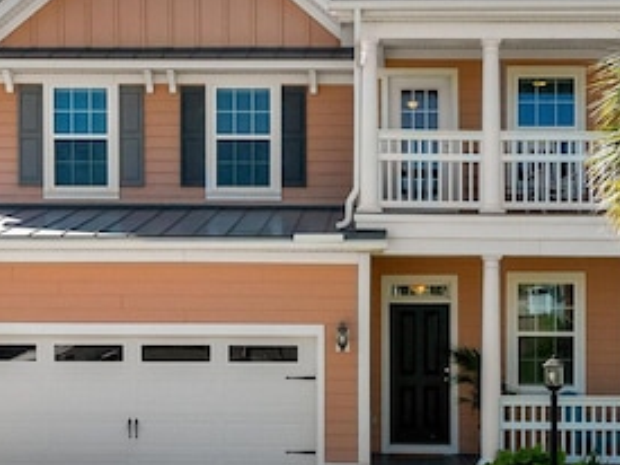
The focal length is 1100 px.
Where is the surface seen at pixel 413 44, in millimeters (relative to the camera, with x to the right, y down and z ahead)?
(1427, -2583, 15053)

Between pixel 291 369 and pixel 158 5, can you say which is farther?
pixel 158 5

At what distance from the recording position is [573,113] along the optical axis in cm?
1590

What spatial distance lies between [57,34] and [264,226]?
4.71m

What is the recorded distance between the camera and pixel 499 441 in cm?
1398

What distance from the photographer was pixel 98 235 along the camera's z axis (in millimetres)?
14362

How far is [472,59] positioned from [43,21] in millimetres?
6484

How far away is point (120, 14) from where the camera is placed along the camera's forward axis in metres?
16.9

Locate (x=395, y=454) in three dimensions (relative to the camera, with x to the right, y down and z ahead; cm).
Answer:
(121, 312, 1539)

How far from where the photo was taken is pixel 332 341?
46.4 feet

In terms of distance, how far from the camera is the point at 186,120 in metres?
16.5

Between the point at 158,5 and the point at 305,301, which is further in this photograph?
the point at 158,5

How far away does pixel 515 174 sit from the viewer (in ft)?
47.4

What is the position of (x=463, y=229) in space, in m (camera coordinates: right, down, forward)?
(1.98, -0.05, 14.06)

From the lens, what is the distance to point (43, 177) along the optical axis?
54.5ft

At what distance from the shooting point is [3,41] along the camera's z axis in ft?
55.6

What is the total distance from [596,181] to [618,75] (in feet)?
8.96

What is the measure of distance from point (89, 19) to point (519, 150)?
677 centimetres

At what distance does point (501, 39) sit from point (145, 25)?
5.74m

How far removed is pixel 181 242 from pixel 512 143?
15.0 feet
